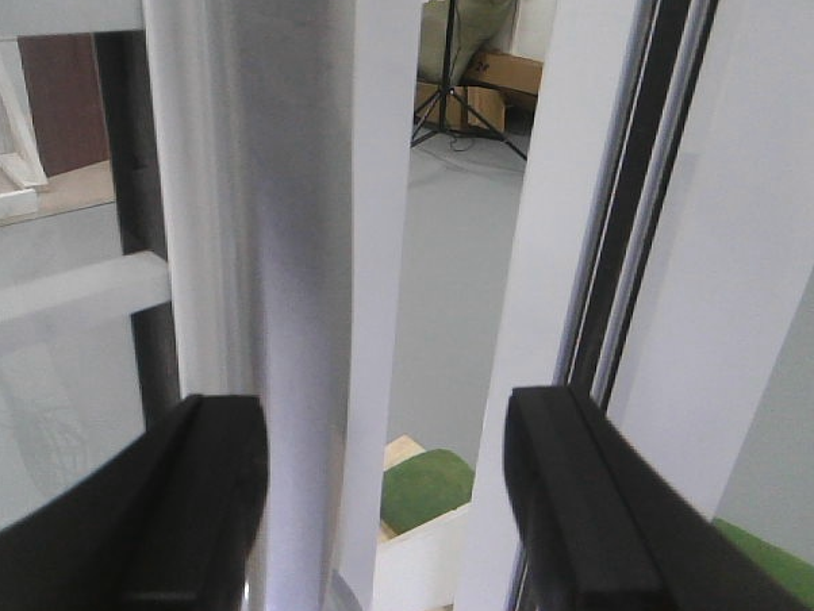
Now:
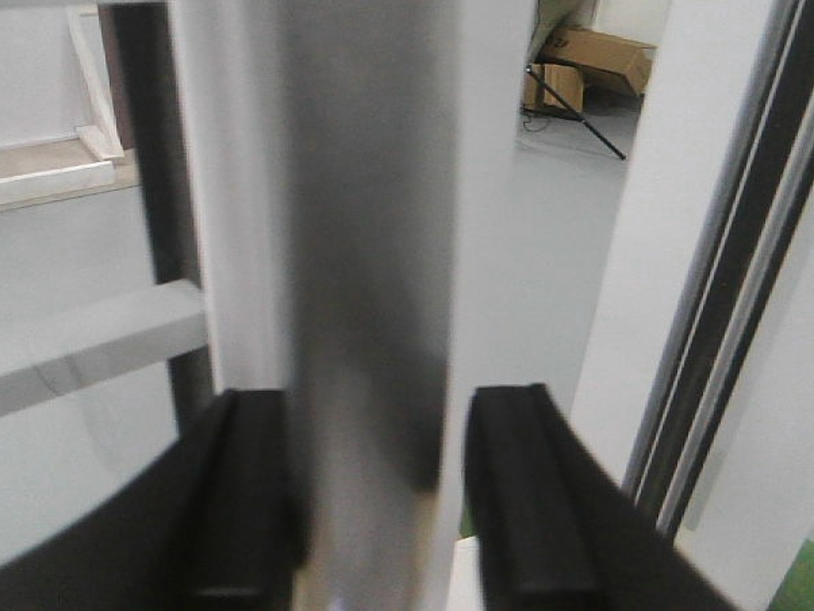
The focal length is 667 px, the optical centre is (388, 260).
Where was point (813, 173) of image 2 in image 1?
[671, 167]
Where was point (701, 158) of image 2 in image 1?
[584, 158]
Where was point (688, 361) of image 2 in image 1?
[585, 335]
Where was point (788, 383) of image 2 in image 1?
[669, 350]
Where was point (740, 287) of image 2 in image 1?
[622, 267]
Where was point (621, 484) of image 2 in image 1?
hidden
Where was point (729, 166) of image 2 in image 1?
[606, 164]
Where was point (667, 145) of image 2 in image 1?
[556, 148]
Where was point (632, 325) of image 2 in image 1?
[537, 307]
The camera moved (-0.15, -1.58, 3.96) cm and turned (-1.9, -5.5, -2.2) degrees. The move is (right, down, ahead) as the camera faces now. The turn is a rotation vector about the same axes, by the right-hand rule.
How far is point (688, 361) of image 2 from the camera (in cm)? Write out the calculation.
In image 1: (585, 335)
Lens distortion: small
Without the rotation = (585, 335) rotated by (1.9, 5.5, 2.2) degrees = (653, 324)
Disparity in y = 324 − 361 = -37 px
Pixels from centre = 324 − 260 = 64 px
Depth = (focal length × move down − pixels from centre × move ahead) ÷ disparity = (667 × (-1.58) − 64 × 3.96) ÷ (-37) = (-1053.86 − 253.44) ÷ (-37) = -1307.3 ÷ (-37) = 35.3 cm
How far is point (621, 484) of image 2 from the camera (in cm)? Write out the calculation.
In image 1: hidden, so can't triangulate
Depth ≈ 40.9 cm
